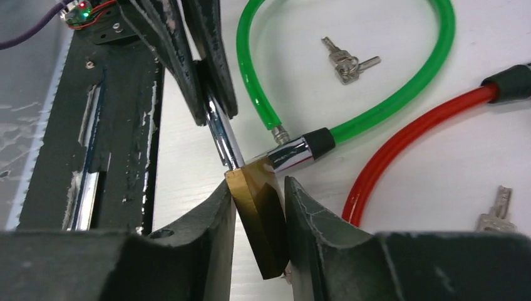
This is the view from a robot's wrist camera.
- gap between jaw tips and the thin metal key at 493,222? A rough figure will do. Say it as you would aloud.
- fifteen centimetres
